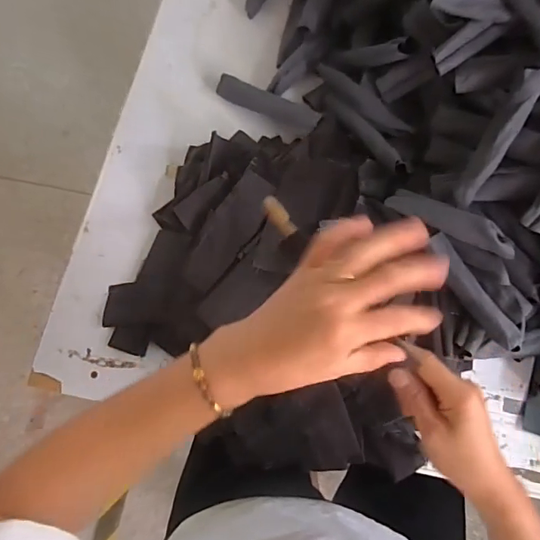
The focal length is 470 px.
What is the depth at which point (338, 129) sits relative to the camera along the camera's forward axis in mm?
609

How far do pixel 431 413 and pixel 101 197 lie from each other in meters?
0.475

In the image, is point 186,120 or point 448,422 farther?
point 186,120

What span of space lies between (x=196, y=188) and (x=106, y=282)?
6.25 inches

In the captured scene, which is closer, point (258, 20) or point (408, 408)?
point (408, 408)

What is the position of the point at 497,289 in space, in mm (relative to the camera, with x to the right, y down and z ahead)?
(256, 22, 509)

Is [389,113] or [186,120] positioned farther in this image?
[186,120]

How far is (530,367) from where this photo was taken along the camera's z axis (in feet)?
1.736

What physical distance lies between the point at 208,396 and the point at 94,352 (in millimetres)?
278

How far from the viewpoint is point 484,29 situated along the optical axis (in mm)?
493

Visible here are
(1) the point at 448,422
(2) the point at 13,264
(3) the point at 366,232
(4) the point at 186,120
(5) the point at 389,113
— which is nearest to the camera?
(3) the point at 366,232

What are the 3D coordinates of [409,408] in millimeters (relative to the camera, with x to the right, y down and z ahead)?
(120, 119, 386)

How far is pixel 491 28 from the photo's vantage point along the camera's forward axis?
1.609ft

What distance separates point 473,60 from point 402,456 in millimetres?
435

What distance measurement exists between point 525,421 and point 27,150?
5.248 ft

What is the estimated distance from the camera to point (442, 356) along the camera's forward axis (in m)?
0.499

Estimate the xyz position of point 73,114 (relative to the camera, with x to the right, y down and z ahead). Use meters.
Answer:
(-0.636, -0.502, 1.627)

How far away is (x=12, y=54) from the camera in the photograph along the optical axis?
1.765 metres

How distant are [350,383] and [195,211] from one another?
0.894 feet

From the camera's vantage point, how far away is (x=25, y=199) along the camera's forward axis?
1.502 metres

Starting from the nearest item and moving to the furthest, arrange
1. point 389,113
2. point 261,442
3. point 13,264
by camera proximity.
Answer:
point 261,442 → point 389,113 → point 13,264

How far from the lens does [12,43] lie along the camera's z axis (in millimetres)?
1788

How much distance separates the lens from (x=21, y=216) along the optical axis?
1.483 m
